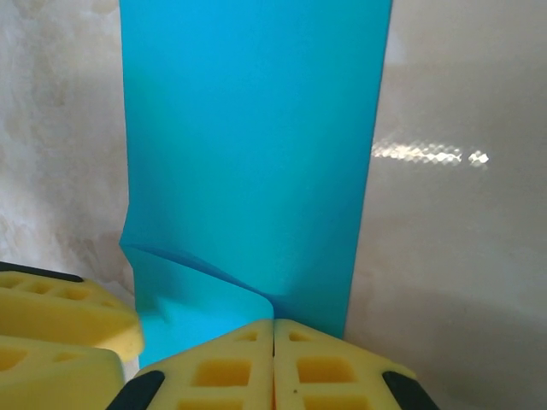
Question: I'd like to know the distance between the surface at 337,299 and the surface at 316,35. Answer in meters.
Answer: I'd say 0.06m.

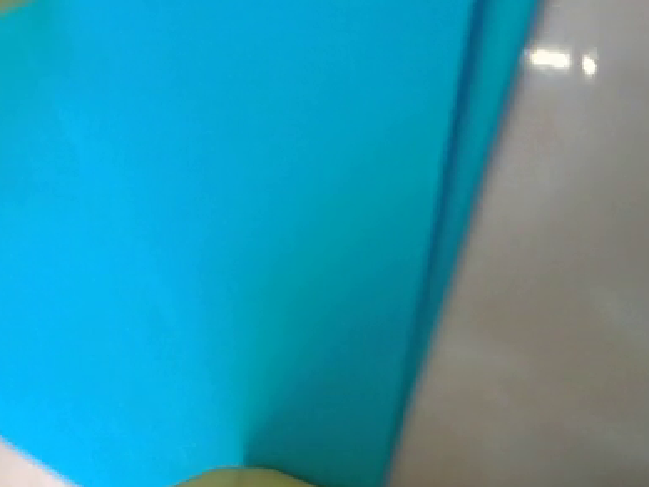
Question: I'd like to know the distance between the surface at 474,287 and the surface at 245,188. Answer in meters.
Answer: I'd say 0.03m.

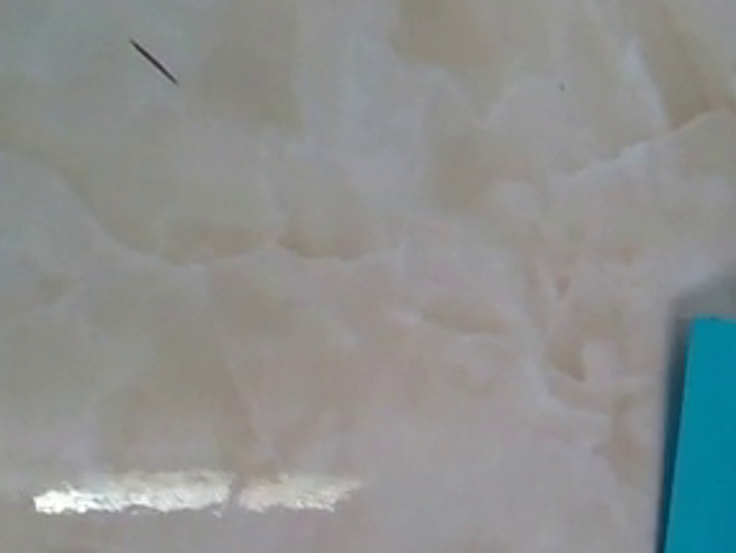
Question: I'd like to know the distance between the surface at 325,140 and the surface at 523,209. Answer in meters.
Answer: I'd say 0.05m.

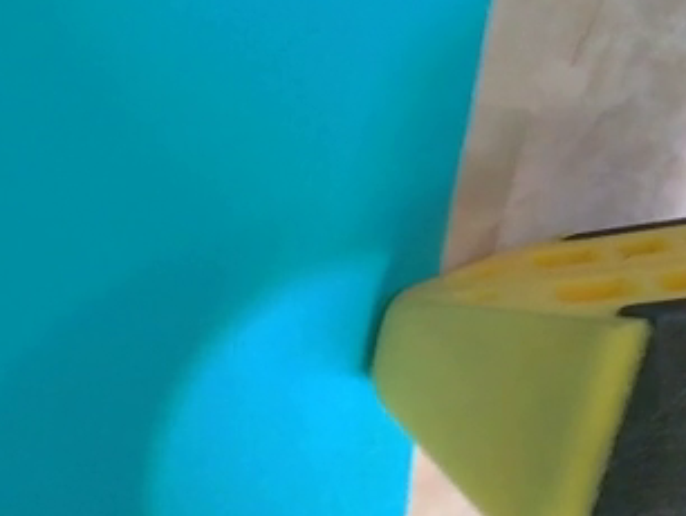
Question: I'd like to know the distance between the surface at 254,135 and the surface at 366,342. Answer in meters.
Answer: I'd say 0.04m.

